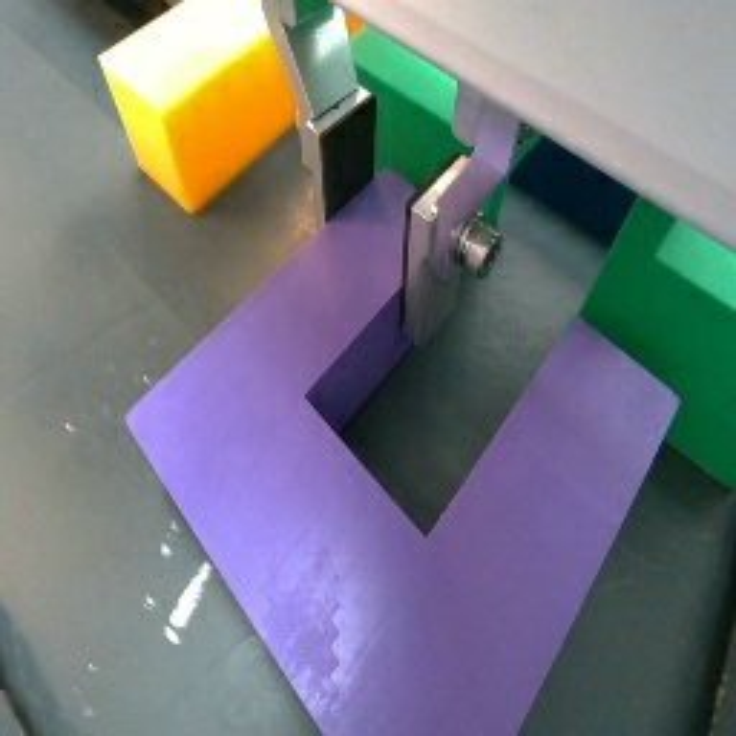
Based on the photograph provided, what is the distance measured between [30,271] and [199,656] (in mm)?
131

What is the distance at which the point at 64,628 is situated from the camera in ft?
0.395

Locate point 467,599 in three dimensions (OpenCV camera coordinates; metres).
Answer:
(0.024, 0.040, 0.102)

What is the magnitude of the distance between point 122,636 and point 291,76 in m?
0.127

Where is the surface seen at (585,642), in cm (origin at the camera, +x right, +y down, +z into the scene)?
(6.1, 5.6, 12.0)

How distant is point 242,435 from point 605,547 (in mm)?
94

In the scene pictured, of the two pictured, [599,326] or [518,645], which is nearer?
[518,645]

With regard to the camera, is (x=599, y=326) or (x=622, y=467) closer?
(x=622, y=467)

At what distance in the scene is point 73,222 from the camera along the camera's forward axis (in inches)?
7.15

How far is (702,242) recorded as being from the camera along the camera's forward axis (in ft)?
0.387

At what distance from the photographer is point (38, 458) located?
0.459 feet

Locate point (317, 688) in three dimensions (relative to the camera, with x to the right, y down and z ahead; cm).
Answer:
(-0.9, 5.2, 9.5)

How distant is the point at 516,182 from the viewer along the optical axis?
191mm

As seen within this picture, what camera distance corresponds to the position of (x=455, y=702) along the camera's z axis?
0.306ft

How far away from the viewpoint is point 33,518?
0.435ft

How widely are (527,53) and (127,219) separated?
0.168 m

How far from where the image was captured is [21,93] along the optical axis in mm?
216

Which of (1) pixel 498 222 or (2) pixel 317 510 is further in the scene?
(1) pixel 498 222

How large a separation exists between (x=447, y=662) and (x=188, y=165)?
0.507 feet

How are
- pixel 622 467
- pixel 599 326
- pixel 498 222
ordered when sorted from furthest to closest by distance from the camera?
1. pixel 498 222
2. pixel 599 326
3. pixel 622 467

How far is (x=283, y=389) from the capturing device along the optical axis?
0.126 metres

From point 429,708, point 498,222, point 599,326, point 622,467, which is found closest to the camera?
point 429,708
